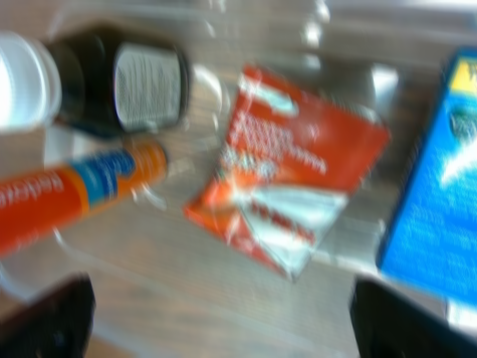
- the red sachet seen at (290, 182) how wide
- It measures about 6.0 cm.
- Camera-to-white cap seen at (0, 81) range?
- Looks like 9.5 cm.
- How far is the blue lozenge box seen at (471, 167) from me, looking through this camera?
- 10.2 cm, roughly.
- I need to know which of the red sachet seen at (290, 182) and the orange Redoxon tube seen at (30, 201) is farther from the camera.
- The red sachet is deeper.
